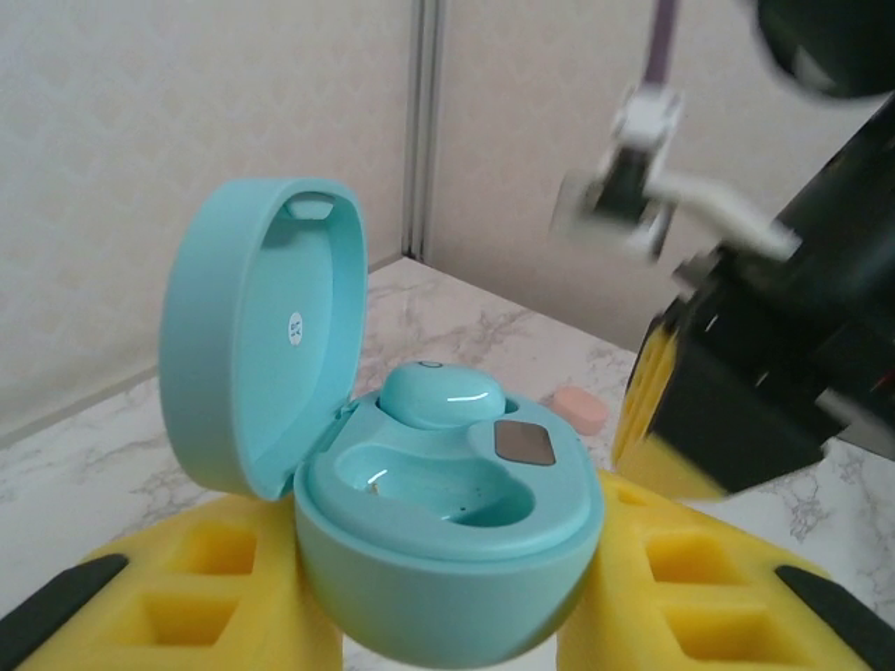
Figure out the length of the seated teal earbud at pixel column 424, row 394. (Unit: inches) It comes to about 0.8 in.
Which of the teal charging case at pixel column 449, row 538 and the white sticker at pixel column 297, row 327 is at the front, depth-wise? The teal charging case, I think.
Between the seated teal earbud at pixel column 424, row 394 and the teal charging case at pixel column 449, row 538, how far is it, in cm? 3.4 cm or so.
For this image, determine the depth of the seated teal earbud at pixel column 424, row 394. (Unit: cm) It's 8.6 cm away.
